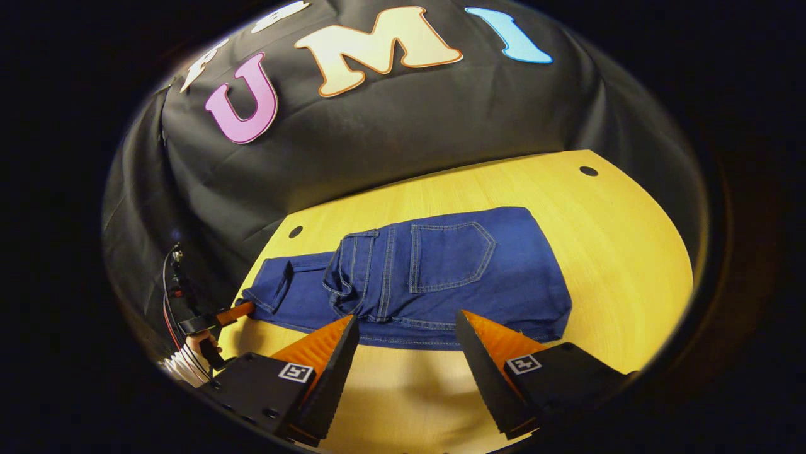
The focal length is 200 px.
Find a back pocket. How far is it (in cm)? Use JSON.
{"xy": [451, 248], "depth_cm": 30.3}
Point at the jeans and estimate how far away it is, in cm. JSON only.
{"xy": [420, 268], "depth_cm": 28.7}
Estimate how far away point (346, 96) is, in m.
0.388
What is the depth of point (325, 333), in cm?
11.2
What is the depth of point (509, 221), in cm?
30.3
